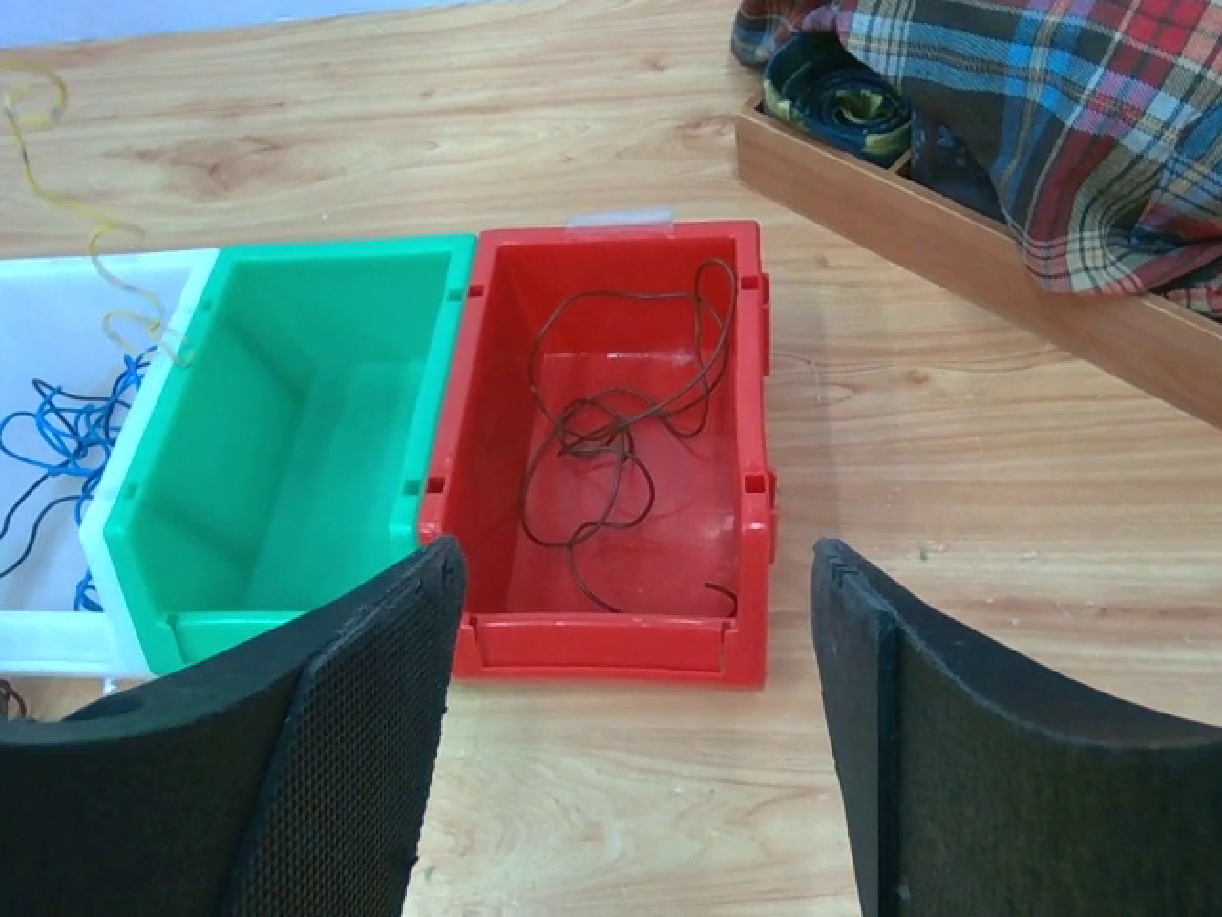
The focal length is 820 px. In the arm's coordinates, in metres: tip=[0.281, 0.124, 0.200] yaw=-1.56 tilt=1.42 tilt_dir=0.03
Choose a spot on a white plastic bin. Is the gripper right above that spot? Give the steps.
White plastic bin: pixel (23, 335)
Going straight down, the gripper lands at: (721, 767)
Error right in the picture ≈ -0.323 m
Error up in the picture ≈ 0.187 m
Picture right, in the arm's axes = (cos(yaw), sin(yaw)) = (cos(-1.56), sin(-1.56)) = (0.011, -1.000)
Picture up, in the arm's axes = (-sin(yaw), cos(yaw)) = (1.000, 0.011)
Move = error right × picture right + error up × picture up = -0.323 × (0.011, -1.000) + 0.187 × (1.000, 0.011) = (0.183, 0.325) m
New position = tip + move = (0.281, 0.124) + (0.183, 0.325) = (0.464, 0.449) m
Length of the move = √(0.183² + 0.325²) = 0.373 m
Lined up (within 0.02 m)? 0.373 ≥ 0.02, so no
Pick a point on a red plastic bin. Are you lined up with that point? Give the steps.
Red plastic bin: pixel (665, 568)
Going straight down, the gripper lands at: (721, 767)
Error right in the picture ≈ -0.021 m
Error up in the picture ≈ 0.080 m
Picture right, in the arm's axes = (cos(yaw), sin(yaw)) = (cos(-1.56), sin(-1.56)) = (0.011, -1.000)
Picture up, in the arm's axes = (-sin(yaw), cos(yaw)) = (1.000, 0.011)
Move = error right × picture right + error up × picture up = -0.021 × (0.011, -1.000) + 0.080 × (1.000, 0.011) = (0.080, 0.022) m
New position = tip + move = (0.281, 0.124) + (0.080, 0.022) = (0.361, 0.146) m
Length of the move = √(0.080² + 0.022²) = 0.083 m
Lined up (within 0.02 m)? 0.083 ≥ 0.02, so no
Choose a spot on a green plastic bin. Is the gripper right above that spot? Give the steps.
Green plastic bin: pixel (266, 505)
Going straight down, the gripper lands at: (721, 767)
Error right in the picture ≈ -0.209 m
Error up in the picture ≈ 0.116 m
Picture right, in the arm's axes = (cos(yaw), sin(yaw)) = (cos(-1.56), sin(-1.56)) = (0.011, -1.000)
Picture up, in the arm's axes = (-sin(yaw), cos(yaw)) = (1.000, 0.011)
Move = error right × picture right + error up × picture up = -0.209 × (0.011, -1.000) + 0.116 × (1.000, 0.011) = (0.114, 0.210) m
New position = tip + move = (0.281, 0.124) + (0.114, 0.210) = (0.395, 0.334) m
Length of the move = √(0.114² + 0.210²) = 0.239 m
Lined up (within 0.02 m)? 0.239 ≥ 0.02, so no
